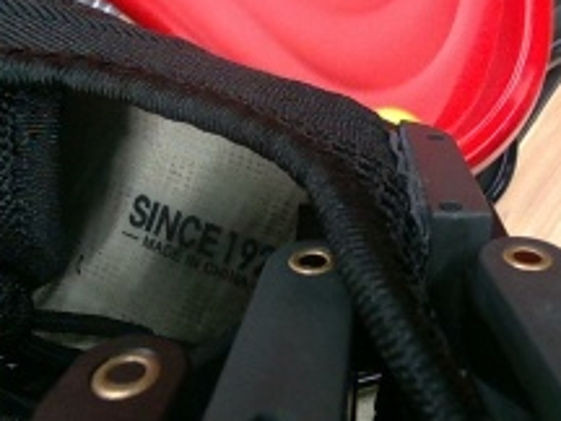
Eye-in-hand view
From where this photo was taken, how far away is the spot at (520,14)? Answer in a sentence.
It's 0.202 meters away.
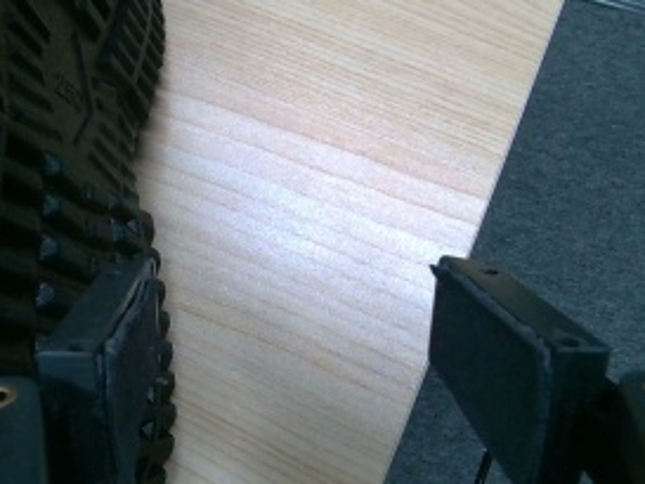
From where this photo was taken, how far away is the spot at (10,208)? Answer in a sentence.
It's 0.089 meters away.
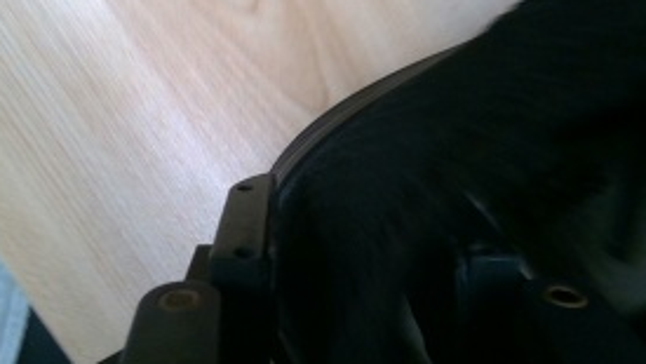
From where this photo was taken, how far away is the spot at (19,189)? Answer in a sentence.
It's 0.164 meters away.
